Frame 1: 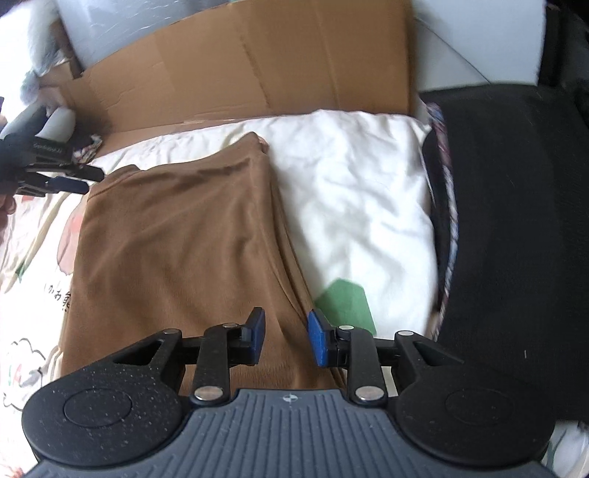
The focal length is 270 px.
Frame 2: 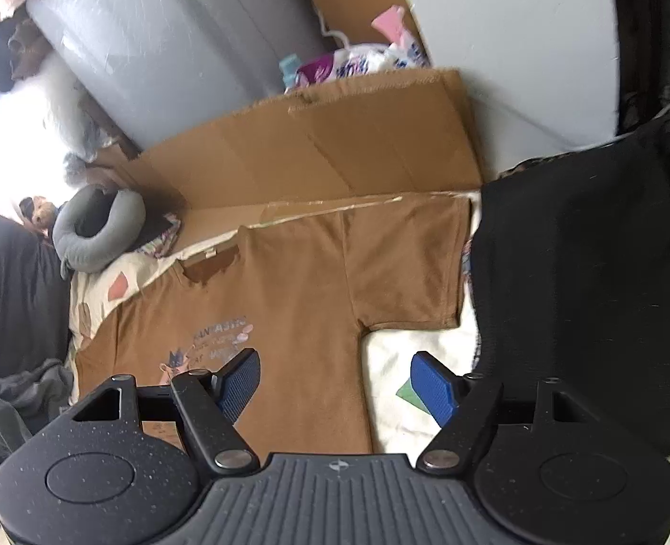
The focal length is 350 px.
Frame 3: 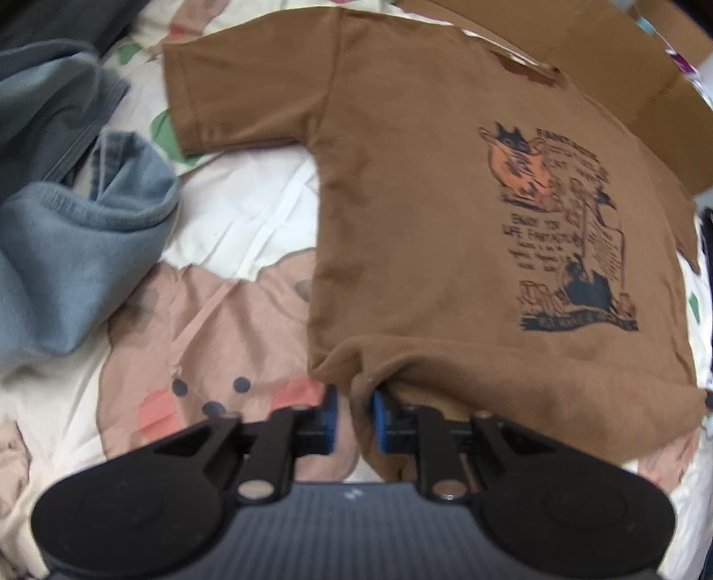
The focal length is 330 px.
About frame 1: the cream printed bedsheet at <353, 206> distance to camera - 10 inches
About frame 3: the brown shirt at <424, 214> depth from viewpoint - 8 inches
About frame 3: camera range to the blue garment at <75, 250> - 6 inches
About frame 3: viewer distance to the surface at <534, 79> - 12 inches
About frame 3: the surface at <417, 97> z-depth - 9 inches
